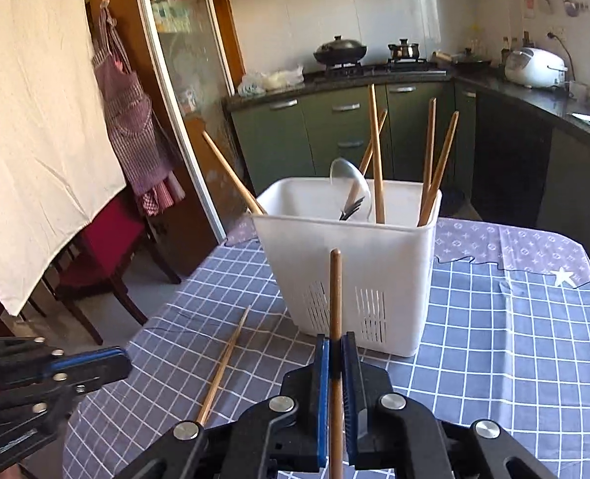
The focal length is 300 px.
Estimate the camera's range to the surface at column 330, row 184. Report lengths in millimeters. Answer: 257 millimeters
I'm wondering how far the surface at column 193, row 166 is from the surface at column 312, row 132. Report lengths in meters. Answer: 0.755 meters
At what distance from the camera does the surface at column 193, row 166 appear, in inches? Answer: 47.8 inches
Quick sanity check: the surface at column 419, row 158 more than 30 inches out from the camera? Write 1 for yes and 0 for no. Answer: 1
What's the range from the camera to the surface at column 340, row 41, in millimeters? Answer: 1504 millimeters
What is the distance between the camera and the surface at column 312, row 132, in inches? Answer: 65.8 inches
